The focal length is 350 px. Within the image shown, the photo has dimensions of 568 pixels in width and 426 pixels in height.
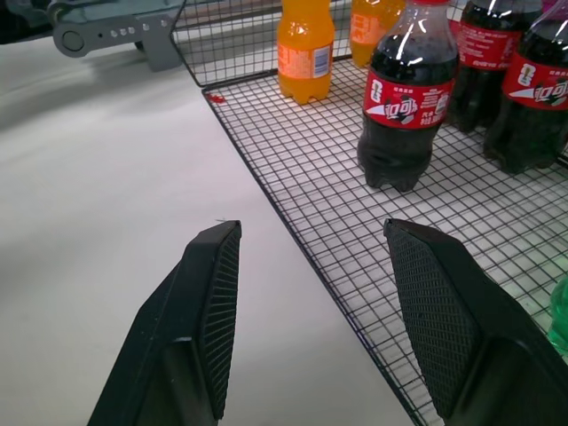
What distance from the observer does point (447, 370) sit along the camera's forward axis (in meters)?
0.07

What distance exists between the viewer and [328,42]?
373mm

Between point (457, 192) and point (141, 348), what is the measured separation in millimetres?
305

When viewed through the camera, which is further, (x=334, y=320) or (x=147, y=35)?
(x=147, y=35)

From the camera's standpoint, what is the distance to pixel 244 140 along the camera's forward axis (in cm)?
36.7

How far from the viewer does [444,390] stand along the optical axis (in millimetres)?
68

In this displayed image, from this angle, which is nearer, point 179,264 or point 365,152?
point 179,264

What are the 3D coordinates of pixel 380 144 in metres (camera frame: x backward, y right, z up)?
(-0.272, 0.079, 0.051)

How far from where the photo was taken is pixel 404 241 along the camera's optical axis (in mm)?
89

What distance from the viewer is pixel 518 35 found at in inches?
11.08

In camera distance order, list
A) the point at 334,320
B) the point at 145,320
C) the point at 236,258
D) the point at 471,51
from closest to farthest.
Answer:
the point at 145,320
the point at 236,258
the point at 334,320
the point at 471,51

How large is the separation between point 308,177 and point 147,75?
0.30 metres

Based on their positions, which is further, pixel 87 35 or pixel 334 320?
pixel 87 35

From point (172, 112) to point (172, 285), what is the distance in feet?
1.25

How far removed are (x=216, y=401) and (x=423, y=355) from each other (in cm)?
4.6

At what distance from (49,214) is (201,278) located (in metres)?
0.29

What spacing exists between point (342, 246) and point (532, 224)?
0.507 feet

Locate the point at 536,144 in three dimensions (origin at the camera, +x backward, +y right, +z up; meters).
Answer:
(-0.289, 0.215, 0.055)

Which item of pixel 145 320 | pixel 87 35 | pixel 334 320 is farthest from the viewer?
pixel 87 35

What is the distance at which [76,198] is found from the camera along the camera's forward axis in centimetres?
31.4

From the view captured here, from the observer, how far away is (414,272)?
82 mm

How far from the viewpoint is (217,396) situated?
0.07 m

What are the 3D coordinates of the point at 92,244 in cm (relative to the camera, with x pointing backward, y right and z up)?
(-27.5, -14.5, -2.7)
